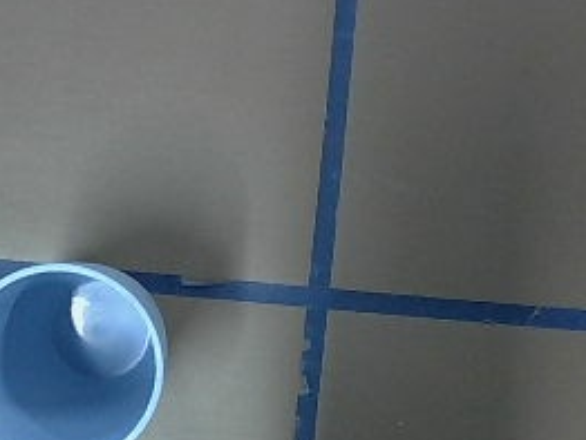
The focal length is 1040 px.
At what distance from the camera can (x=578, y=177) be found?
487 millimetres

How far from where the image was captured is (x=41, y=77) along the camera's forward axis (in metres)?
0.476

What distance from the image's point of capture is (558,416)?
19.28 inches

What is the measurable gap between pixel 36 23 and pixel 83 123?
5.0cm

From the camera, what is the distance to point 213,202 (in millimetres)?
481

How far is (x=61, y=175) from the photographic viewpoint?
478 millimetres

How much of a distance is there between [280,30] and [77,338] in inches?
6.72

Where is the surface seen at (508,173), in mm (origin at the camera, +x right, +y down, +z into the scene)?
(98, -21, 486)

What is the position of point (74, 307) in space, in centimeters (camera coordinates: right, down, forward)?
(-10.2, 4.1, 47.7)

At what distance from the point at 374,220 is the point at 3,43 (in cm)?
18.9

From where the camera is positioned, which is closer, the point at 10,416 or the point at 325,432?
the point at 10,416

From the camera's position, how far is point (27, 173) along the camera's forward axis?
18.79 inches

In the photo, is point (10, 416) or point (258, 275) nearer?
point (10, 416)

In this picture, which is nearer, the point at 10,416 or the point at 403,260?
the point at 10,416

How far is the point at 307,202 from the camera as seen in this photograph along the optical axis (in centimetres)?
48.2

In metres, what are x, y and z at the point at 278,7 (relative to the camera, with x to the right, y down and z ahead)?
(-0.007, -0.096, 0.479)

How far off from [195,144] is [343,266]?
89 millimetres

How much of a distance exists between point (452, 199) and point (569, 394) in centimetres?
10.6

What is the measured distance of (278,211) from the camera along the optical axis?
1.581ft

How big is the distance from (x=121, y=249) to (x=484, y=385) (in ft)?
0.593

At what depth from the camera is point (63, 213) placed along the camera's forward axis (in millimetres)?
478
